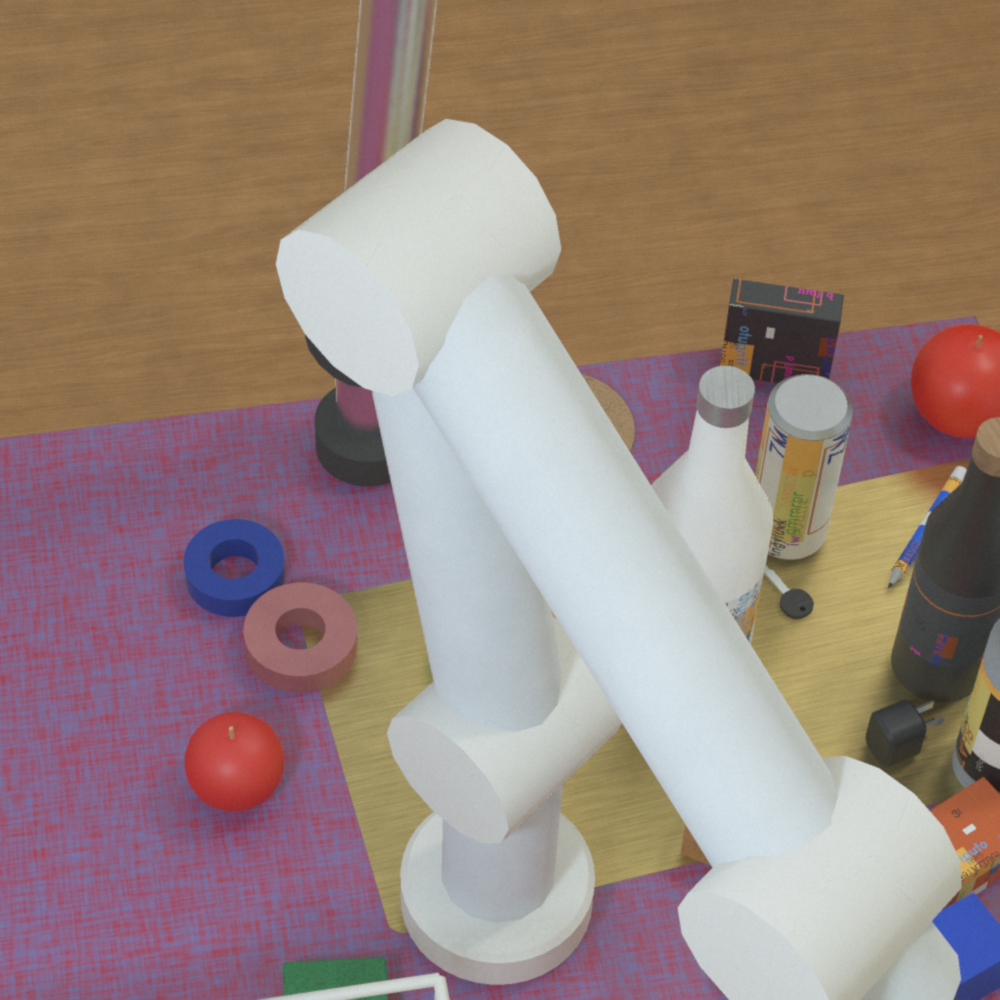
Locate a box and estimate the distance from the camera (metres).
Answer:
[780, 330], 1.767 metres

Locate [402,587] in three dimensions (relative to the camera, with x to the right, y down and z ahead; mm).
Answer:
(-63, 57, 1696)

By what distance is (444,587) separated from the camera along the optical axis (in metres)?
1.284

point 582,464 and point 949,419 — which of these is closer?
point 582,464

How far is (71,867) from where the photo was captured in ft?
5.134

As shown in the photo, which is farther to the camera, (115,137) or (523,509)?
(115,137)

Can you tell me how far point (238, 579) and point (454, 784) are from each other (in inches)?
13.48

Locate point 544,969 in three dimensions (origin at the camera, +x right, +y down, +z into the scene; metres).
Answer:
(0.026, 0.273, 1.522)

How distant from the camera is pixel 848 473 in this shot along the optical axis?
176.4 centimetres

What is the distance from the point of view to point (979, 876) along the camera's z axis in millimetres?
1550

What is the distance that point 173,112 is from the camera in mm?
3285

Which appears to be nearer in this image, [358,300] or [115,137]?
[358,300]

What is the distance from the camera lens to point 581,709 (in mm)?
1380

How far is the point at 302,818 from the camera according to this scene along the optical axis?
159.0cm

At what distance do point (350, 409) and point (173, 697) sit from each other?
22.2cm

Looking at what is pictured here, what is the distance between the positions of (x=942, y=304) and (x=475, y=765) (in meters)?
1.898

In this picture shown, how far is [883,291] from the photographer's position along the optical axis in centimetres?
313.6

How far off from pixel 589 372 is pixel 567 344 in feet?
4.143
